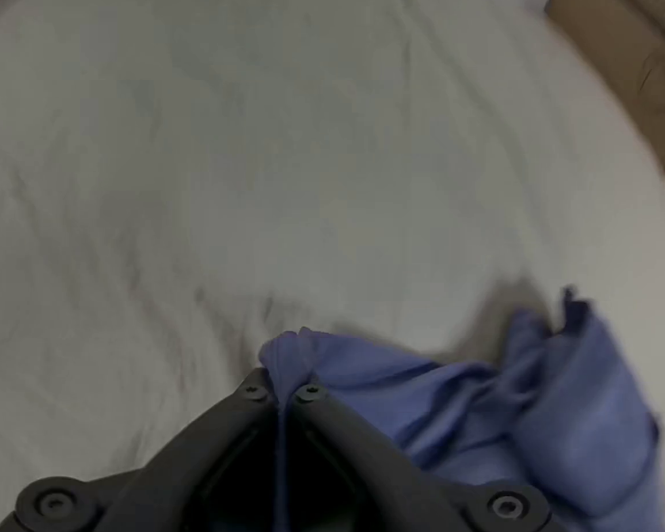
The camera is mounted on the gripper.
camera-to-point at x=333, y=279 distance:
196 mm
the point at x=457, y=373/the point at x=304, y=155 farther from lens:
The point at x=304, y=155
direct distance the point at x=333, y=279–the point at x=534, y=216:
203 mm
the point at x=483, y=209 camera depth:
248 mm
the point at x=199, y=83 camera depth:
234 mm
the point at x=534, y=216 camera depth:
263 mm
camera depth of the point at x=442, y=339:
199 mm
Distance (the point at x=457, y=373, the point at x=442, y=339):
24 mm
